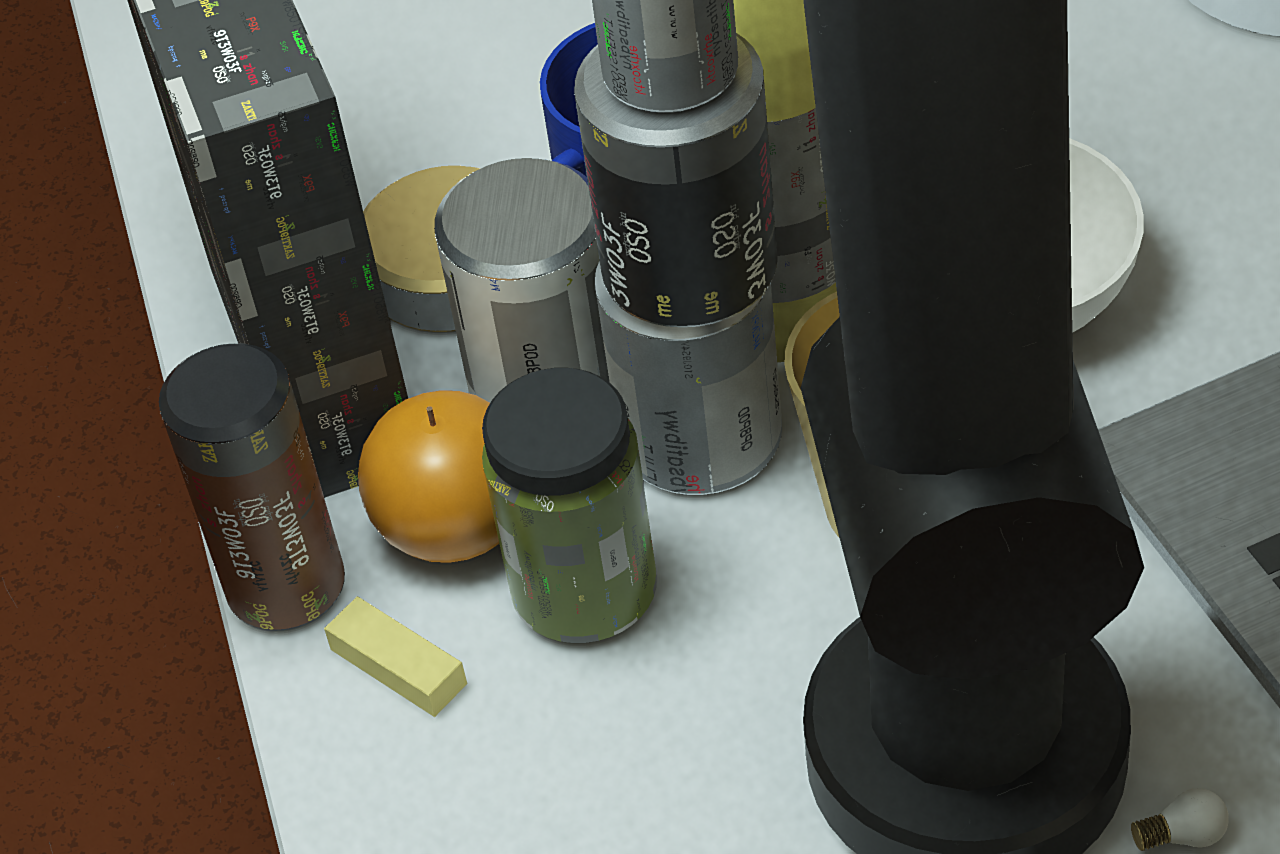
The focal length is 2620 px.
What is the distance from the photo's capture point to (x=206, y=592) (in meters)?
2.067

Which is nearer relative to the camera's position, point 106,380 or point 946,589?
point 946,589

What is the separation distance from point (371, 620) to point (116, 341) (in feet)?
3.947

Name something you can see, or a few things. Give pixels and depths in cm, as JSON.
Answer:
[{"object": "box", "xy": [278, 209], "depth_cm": 105.0}, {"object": "jar", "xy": [569, 504], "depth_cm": 104.1}]

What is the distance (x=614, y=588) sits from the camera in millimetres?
1087

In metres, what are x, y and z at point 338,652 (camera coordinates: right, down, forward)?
(-0.129, 0.097, 1.120)

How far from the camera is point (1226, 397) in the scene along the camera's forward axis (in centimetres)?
115.5

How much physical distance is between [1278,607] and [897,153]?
0.403 m

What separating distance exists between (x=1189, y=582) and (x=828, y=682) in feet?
0.546

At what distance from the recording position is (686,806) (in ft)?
3.468

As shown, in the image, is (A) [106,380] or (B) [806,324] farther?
(A) [106,380]

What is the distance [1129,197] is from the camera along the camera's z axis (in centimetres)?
119.0

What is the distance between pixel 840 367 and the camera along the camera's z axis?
0.921m

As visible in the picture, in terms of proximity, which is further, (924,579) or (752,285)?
(752,285)

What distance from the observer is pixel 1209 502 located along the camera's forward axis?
3.668ft

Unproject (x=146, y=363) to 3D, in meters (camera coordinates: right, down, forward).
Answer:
(-0.422, -0.054, 2.236)

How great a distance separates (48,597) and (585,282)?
106.6 centimetres

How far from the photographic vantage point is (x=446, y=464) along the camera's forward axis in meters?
1.102
